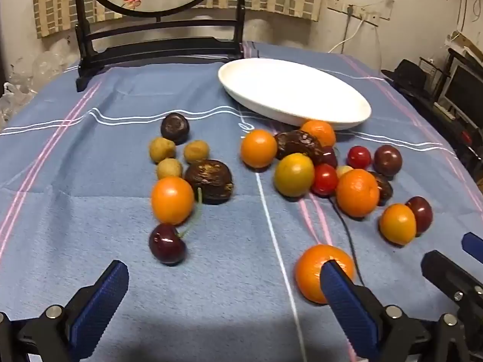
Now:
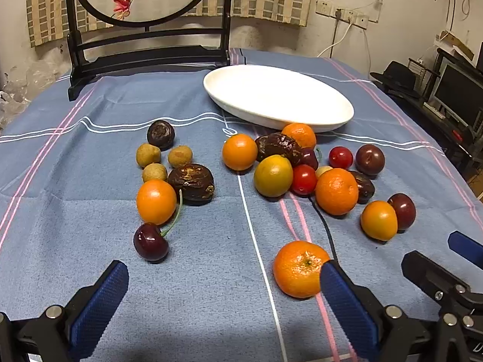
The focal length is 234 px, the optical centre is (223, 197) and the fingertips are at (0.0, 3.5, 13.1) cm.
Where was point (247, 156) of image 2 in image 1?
[266, 153]
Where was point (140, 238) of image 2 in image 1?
[156, 240]
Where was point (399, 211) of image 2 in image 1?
[417, 215]
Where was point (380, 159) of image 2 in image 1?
[398, 160]
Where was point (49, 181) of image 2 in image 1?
[56, 176]
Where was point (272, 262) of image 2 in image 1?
[293, 265]
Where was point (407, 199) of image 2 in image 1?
[425, 203]
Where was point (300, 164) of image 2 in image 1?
[321, 163]
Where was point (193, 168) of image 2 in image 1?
[211, 165]
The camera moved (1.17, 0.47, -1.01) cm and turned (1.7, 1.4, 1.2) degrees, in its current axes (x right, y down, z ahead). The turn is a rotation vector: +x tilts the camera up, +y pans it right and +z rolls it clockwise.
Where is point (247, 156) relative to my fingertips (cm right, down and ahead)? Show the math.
Match in image 1: (266, 153)
Lens distortion: too large to triangulate
Depth by eye ≈ 23.3 cm
Right of the camera = (x - centre x) × depth / focal length = (247 - 223) × 23.3 / 234 = 2.4 cm
Down from the camera = (y - centre y) × depth / focal length = (156 - 197) × 23.3 / 234 = -4.1 cm
Offset = (right, down, depth) - fingertips = (2.4, -4.1, 23.3) - (0.0, 3.5, 13.1) = (2.4, -7.6, 10.2) cm
Between the fingers? no
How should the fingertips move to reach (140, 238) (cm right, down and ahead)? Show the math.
Match in image 1: (156, 240)
Lens distortion: too large to triangulate
Depth by eye ≈ 16.2 cm
Right of the camera ≈ -6.1 cm
Down from the camera ≈ 3.1 cm
Offset = (right, down, depth) - fingertips = (-6.1, 3.1, 16.2) - (0.0, 3.5, 13.1) = (-6.1, -0.4, 3.1) cm
Between the fingers? no
